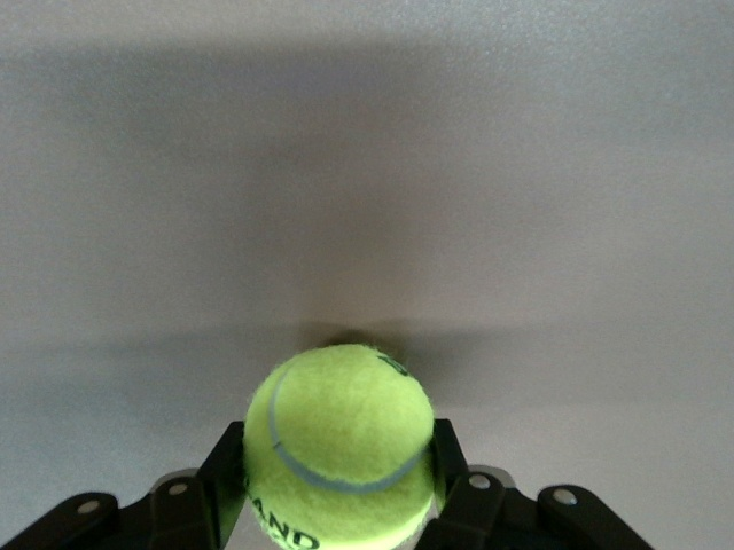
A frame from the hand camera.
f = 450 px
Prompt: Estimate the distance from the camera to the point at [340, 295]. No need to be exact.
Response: ~16 centimetres

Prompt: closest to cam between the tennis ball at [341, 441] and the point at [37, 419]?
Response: the tennis ball at [341, 441]

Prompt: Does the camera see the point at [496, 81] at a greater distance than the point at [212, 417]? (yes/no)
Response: no

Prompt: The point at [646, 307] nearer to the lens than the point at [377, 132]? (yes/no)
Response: no

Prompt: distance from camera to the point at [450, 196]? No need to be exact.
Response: ~14 centimetres

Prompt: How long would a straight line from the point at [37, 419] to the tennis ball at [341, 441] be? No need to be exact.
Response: ~15 centimetres

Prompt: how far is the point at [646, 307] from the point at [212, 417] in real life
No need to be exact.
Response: ~17 centimetres

